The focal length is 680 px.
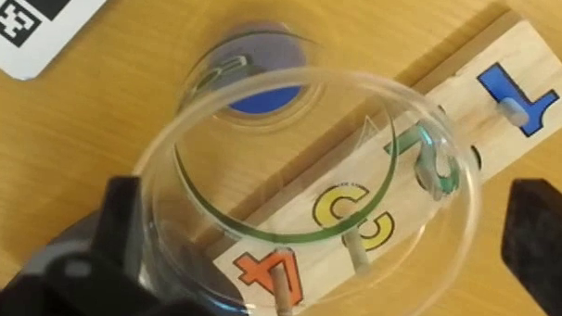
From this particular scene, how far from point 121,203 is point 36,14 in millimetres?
135

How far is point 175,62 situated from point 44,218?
9.8cm

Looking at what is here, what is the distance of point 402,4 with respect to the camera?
0.27m

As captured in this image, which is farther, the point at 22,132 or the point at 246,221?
the point at 246,221

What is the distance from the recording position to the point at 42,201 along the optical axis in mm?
295

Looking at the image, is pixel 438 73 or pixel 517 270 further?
pixel 438 73

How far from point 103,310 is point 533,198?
0.10 m

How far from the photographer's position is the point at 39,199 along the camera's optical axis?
29.5cm

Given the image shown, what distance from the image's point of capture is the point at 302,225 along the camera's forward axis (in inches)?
12.00

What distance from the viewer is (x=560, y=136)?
0.31m

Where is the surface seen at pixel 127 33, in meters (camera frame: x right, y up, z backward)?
(-0.060, 0.049, -0.259)

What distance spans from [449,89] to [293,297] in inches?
4.59

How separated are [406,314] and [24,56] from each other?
212mm

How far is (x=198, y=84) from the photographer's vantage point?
255 mm

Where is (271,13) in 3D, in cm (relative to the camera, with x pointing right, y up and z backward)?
(-0.4, 5.7, -26.4)

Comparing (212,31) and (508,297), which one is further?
(508,297)

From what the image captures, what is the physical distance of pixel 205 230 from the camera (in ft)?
0.98

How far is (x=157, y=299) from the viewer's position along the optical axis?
0.342ft

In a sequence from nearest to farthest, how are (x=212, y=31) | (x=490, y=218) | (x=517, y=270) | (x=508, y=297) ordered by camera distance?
(x=517, y=270) → (x=212, y=31) → (x=490, y=218) → (x=508, y=297)

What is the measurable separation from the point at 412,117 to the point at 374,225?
54 mm

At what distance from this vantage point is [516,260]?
0.16 m

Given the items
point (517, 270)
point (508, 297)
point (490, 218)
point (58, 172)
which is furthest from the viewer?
point (508, 297)

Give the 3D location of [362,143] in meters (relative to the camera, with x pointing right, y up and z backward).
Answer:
(0.033, 0.007, -0.292)
